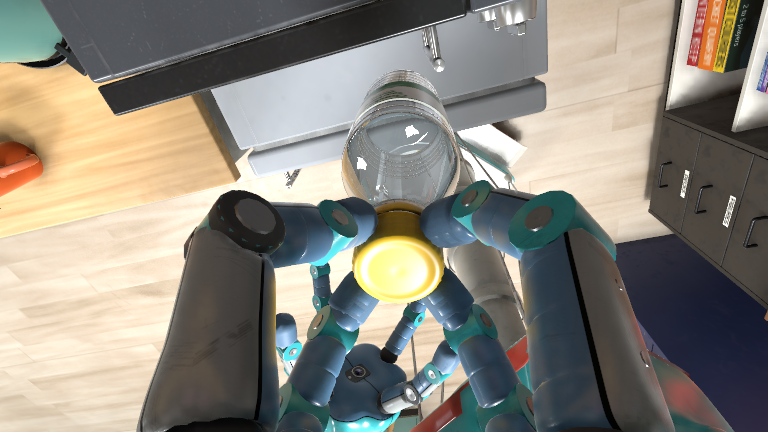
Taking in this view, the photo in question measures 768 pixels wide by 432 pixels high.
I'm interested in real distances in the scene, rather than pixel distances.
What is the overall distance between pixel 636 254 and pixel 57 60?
6.801ft

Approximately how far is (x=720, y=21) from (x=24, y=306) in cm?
356.2

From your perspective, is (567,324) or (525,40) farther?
(525,40)

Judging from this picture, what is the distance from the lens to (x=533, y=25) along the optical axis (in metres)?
0.525

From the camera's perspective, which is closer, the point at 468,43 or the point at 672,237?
the point at 468,43

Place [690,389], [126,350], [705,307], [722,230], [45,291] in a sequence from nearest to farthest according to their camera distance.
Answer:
[690,389] < [722,230] < [705,307] < [45,291] < [126,350]

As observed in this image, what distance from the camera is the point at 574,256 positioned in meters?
0.058

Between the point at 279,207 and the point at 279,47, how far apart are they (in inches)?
10.90

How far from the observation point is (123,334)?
7.271ft

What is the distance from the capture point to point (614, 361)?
0.044 meters

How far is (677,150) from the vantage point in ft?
4.213

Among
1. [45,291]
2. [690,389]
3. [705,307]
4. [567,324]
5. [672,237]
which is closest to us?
[567,324]

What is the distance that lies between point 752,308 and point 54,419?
4444mm

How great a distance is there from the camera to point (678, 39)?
3.935ft

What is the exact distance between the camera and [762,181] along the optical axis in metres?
0.978

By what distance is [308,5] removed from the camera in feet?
0.939

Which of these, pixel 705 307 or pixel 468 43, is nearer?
pixel 468 43

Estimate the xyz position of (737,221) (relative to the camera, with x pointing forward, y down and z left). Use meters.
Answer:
(1.087, 0.017, -1.103)

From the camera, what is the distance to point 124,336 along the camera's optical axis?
2.226 m

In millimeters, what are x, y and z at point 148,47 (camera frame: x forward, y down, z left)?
(306, -148, 207)

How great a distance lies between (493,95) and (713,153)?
1.031 m

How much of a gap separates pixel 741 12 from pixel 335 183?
1467 millimetres

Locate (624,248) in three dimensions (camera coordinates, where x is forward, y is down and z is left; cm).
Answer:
(169.8, 15.8, -117.2)
